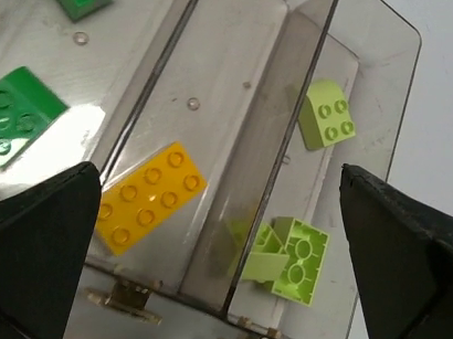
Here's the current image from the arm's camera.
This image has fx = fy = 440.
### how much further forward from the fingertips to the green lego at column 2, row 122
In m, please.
around 0.049 metres

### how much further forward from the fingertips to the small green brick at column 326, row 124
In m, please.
around 0.113 metres

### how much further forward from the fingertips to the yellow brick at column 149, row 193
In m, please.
around 0.038 metres

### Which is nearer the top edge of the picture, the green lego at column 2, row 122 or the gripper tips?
the green lego at column 2, row 122

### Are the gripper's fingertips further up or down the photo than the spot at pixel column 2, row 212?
up

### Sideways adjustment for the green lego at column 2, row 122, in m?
0.105 metres to the left

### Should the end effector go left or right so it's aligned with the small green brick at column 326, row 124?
right

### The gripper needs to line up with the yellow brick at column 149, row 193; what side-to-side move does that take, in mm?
40 millimetres to the left

